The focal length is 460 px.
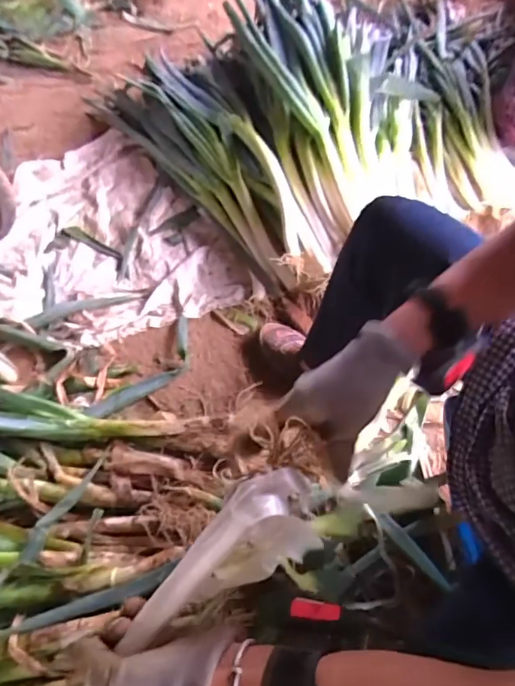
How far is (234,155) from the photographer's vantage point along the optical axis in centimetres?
114.7

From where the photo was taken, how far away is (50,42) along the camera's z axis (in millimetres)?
1785

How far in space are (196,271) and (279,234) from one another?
211mm

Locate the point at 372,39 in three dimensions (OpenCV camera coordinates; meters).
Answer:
(0.297, -0.751, 1.204)

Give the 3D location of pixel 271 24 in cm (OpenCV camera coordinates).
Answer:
(4.7, -76.5, 120.8)

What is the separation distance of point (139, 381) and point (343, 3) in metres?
1.09

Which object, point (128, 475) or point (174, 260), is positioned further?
point (174, 260)

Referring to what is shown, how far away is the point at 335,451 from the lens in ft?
1.19

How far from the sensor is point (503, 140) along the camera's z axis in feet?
3.78

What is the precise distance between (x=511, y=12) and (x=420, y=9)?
0.900 ft

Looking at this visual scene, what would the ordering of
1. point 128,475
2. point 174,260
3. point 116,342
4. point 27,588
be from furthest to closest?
point 174,260 > point 116,342 > point 128,475 > point 27,588

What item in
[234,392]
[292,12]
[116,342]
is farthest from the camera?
[292,12]

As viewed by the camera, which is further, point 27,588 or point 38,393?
point 38,393

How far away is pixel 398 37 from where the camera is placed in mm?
1287

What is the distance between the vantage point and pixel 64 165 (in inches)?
55.48

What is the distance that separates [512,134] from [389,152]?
0.32 m

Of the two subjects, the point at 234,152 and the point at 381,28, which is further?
the point at 381,28

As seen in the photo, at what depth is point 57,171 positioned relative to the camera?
1400 millimetres

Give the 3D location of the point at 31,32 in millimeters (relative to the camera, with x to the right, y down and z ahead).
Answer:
(-744, -1036, 1802)

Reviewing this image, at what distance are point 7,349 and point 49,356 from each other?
0.10 m

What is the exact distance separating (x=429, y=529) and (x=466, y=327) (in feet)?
1.45

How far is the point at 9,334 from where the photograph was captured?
1099 millimetres

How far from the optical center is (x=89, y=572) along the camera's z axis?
2.214 ft
